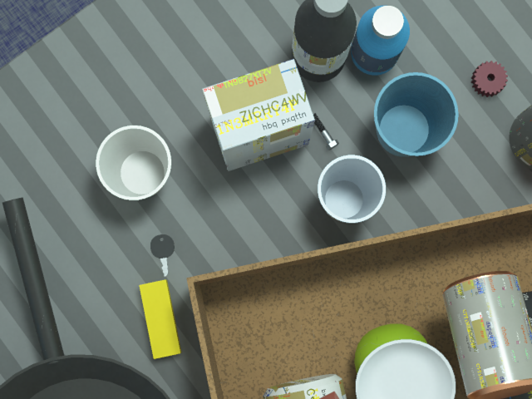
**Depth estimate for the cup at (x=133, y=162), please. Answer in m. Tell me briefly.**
Around 1.204 metres.

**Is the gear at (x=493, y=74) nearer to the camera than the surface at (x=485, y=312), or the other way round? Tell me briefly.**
The surface at (x=485, y=312), by the look of it.

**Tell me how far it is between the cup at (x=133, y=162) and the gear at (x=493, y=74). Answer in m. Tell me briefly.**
Roughly 0.399 metres in a straight line.

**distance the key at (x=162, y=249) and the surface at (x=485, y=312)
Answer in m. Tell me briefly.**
roughly 0.356 metres

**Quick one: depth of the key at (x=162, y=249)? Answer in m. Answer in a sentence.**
It's about 1.196 metres away.

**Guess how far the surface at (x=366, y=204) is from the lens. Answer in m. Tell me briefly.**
Looks like 1.173 metres.

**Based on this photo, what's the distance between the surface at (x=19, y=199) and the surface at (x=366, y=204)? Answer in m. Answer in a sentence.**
I get 0.358 metres.

